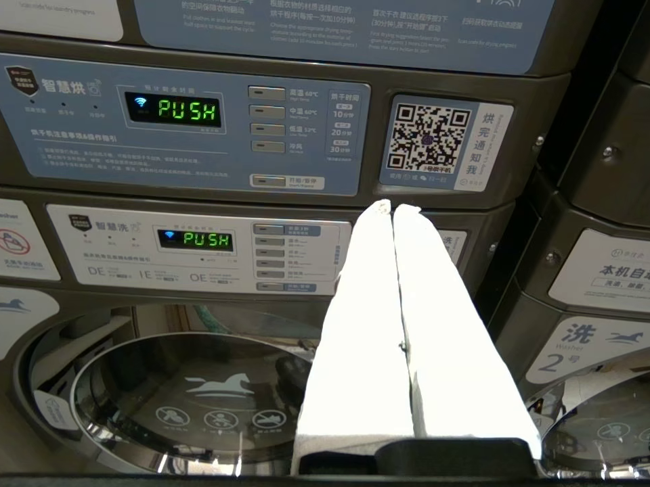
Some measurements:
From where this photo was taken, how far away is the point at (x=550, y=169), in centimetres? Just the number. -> 48.1
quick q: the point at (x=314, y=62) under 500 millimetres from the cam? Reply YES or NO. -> YES
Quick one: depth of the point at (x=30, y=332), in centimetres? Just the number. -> 55.8
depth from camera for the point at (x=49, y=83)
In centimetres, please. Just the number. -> 34.1
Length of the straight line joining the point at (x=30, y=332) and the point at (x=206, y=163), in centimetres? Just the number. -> 35.7
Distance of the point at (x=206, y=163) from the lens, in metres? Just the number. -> 0.380
